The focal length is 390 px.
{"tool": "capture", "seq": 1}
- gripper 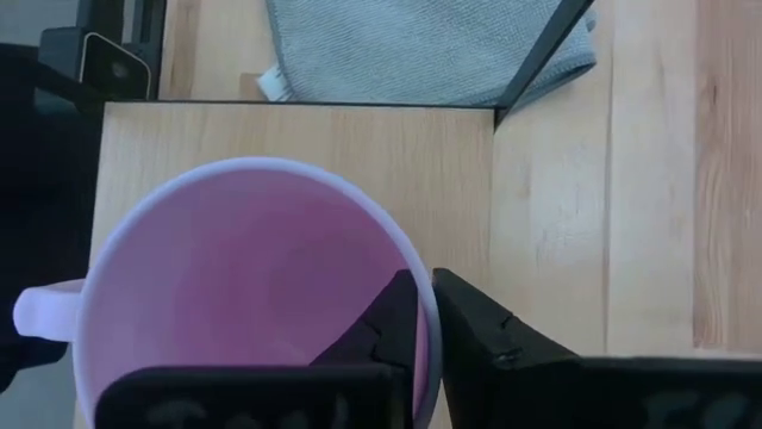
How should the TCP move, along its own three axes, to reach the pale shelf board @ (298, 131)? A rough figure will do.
51 millimeters to the left, 28 millimeters up, 92 millimeters forward
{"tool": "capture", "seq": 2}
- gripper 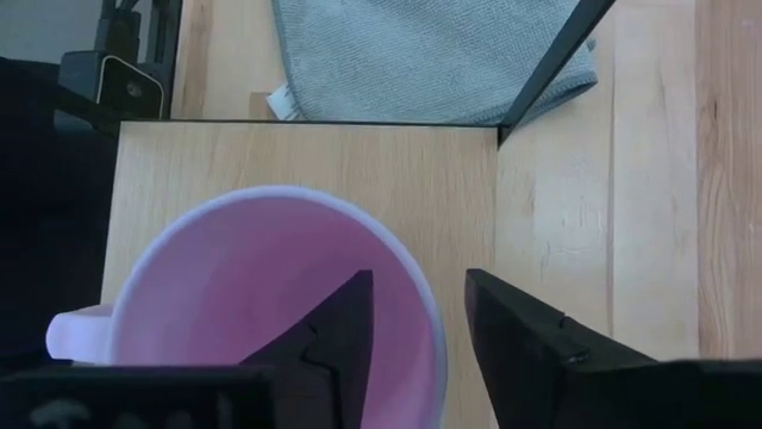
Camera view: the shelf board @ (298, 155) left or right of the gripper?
left
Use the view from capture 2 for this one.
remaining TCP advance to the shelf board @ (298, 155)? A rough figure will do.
93 millimeters
